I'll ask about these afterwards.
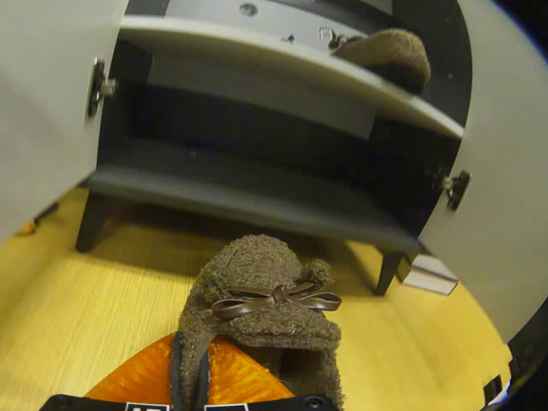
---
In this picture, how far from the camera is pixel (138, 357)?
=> 0.092 m
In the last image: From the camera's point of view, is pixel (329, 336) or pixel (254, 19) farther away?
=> pixel (254, 19)
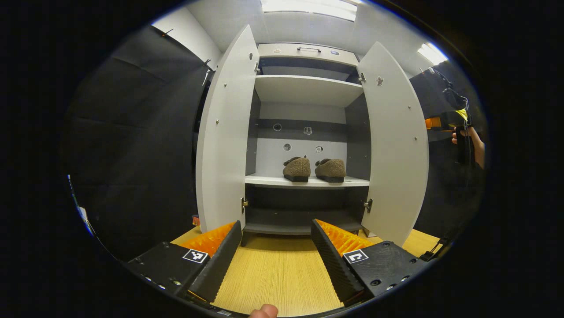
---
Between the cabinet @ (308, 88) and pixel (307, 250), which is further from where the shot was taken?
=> the cabinet @ (308, 88)
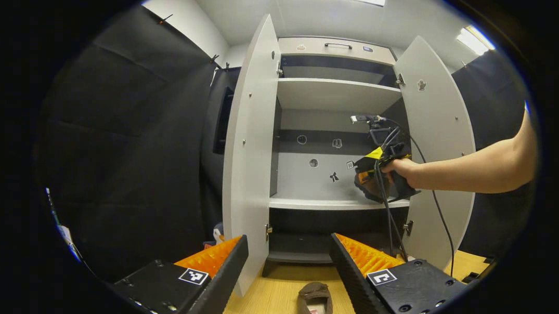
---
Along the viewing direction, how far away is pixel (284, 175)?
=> 0.730 m
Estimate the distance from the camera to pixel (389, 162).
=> 0.315 m
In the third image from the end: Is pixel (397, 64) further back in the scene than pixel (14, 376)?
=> yep
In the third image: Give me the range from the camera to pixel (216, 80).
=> 1.048 m
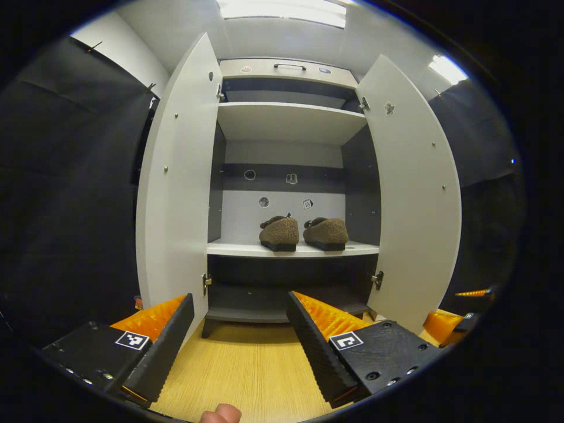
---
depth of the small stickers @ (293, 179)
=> 0.706 m
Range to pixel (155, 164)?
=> 0.176 m
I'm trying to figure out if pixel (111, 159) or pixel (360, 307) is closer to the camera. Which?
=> pixel (360, 307)
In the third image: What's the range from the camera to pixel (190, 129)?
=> 0.821 m
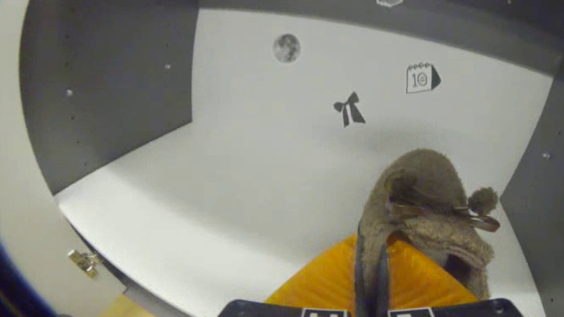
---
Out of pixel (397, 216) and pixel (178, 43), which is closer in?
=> pixel (397, 216)
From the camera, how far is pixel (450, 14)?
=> 0.200 m
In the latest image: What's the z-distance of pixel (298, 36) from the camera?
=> 0.293 m
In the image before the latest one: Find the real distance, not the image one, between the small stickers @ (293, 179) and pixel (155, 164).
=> 0.567 m
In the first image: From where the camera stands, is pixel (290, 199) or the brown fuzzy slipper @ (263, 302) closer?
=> the brown fuzzy slipper @ (263, 302)
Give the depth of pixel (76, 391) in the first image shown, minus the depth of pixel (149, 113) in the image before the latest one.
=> -0.674 m
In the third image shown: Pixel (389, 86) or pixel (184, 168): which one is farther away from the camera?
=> pixel (184, 168)
